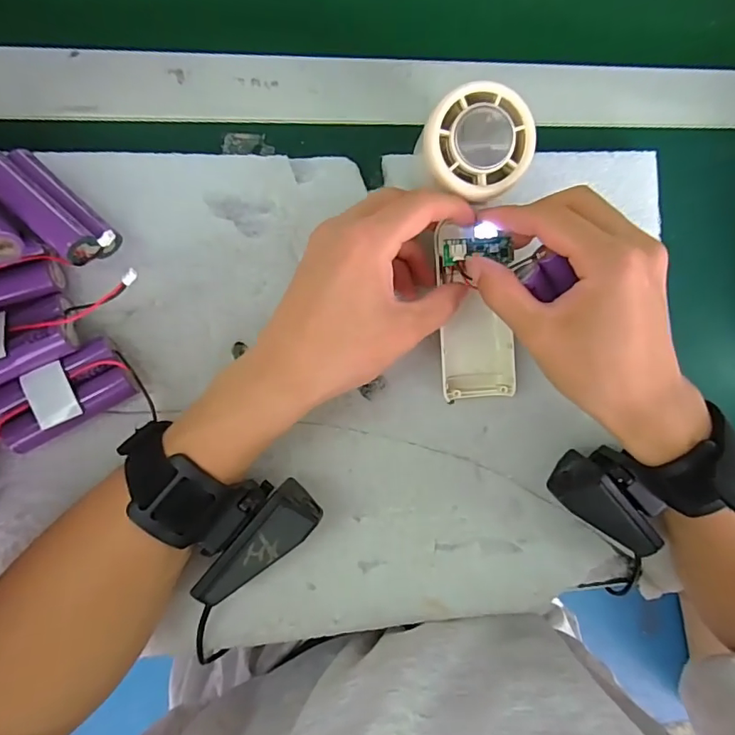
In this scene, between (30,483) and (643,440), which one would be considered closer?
(643,440)

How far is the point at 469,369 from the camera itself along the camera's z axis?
29.8cm

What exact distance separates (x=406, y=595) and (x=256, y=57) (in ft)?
1.091

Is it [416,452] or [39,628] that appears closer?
[39,628]

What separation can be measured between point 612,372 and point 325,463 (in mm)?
162

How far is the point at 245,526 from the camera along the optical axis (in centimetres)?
24.9

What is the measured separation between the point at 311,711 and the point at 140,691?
0.344 m

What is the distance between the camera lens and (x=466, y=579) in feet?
0.975

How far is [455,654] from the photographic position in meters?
0.278

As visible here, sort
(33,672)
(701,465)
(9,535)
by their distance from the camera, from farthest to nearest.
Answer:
1. (9,535)
2. (701,465)
3. (33,672)

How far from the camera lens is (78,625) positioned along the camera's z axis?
0.219m

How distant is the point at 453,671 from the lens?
0.269 m

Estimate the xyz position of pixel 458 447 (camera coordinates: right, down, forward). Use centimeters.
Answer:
(5.6, 4.9, 30.3)

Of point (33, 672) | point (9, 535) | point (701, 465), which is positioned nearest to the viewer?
point (33, 672)

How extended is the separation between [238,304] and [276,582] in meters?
0.159

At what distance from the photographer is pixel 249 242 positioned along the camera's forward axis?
0.292 m

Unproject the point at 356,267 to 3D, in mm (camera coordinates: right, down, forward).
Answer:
(-5, -45, 228)

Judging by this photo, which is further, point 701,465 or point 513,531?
point 513,531

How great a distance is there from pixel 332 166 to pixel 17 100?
0.599ft

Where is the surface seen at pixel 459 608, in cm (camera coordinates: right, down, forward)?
(5.5, 14.4, 29.6)

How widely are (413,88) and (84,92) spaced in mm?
192

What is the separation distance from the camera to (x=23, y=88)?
0.290 meters

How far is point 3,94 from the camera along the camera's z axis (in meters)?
0.291
